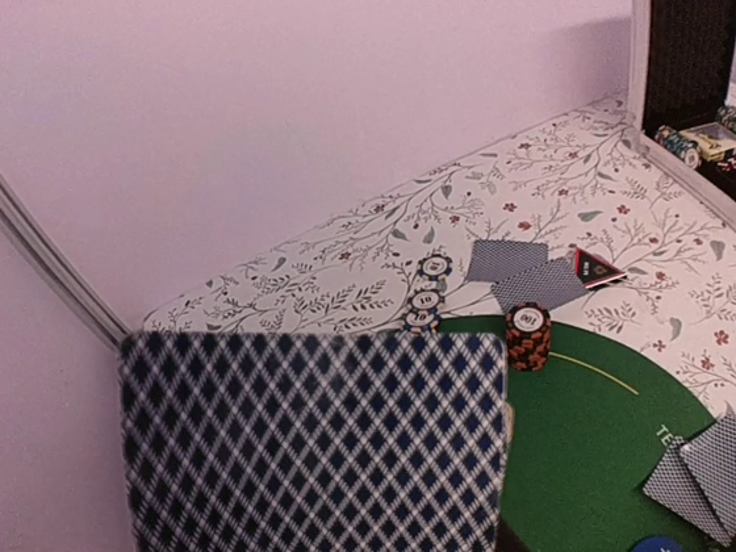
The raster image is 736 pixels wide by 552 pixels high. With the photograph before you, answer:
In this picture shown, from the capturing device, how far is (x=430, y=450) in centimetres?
6.2

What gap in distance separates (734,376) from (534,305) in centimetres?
20.3

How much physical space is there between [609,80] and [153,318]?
0.820 meters

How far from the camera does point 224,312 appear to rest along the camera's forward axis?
0.541 meters

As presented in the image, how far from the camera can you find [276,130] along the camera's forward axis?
51.2 cm

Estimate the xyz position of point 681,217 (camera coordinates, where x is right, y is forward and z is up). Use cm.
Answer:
(36.9, 43.6, 7.0)

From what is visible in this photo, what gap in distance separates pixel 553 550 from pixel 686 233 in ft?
1.210

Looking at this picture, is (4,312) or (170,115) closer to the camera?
(4,312)

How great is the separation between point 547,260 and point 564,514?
10.41 inches

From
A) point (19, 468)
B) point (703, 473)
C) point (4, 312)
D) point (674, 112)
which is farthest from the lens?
point (674, 112)

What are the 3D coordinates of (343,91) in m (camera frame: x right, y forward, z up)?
(-0.028, 0.514, 0.225)

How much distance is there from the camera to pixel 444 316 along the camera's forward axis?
442 mm

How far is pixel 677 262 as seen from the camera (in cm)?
39.9

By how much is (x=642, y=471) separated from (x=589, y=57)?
2.010ft

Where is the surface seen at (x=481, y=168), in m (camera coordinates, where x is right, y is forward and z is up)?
(0.159, 0.600, 0.149)

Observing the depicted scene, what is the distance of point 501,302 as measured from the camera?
0.432m

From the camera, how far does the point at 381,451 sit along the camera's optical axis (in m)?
0.060

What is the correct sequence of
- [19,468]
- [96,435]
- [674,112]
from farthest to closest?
[674,112]
[96,435]
[19,468]

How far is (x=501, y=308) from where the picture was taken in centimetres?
42.8

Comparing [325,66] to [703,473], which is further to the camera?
[325,66]

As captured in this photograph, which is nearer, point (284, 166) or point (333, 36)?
point (333, 36)

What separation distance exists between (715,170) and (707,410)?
1.118 ft

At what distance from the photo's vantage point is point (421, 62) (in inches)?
20.64
